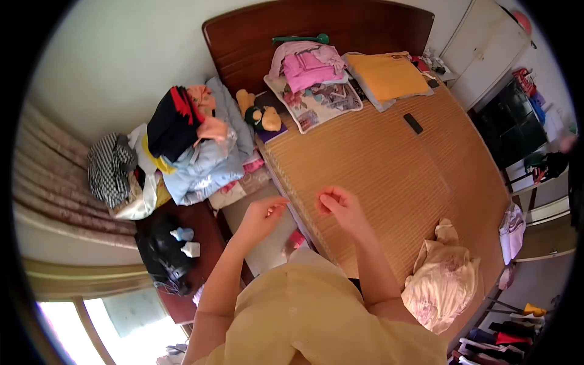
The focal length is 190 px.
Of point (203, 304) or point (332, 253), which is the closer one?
point (203, 304)

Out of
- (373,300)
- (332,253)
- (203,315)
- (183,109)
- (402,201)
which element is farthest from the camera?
(402,201)

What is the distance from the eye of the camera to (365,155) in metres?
0.948

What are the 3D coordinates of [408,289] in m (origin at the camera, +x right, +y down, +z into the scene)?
(0.536, 0.510, 0.683)

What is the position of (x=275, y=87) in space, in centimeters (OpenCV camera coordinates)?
(-12.1, -52.9, 92.6)

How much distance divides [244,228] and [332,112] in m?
0.813

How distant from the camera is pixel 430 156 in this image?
982mm

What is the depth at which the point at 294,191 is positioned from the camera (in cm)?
89.7

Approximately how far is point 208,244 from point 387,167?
1072mm

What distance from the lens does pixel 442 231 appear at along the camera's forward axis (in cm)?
78.4

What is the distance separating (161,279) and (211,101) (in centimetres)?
98.5

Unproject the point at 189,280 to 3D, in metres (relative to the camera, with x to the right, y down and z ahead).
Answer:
(-0.596, 0.528, 0.807)

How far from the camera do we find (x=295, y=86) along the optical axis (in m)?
0.866

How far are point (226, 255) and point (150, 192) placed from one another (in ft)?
2.404

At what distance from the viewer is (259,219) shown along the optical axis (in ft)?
1.212

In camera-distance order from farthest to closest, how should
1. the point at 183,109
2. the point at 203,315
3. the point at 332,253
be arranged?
the point at 332,253
the point at 183,109
the point at 203,315

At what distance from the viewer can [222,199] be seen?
38.74 inches

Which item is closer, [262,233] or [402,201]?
[262,233]

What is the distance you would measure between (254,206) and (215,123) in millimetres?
442

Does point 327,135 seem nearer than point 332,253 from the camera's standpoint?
No

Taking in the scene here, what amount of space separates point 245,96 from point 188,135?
0.401 meters

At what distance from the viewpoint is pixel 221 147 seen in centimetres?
69.9

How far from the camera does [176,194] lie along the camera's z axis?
752 millimetres
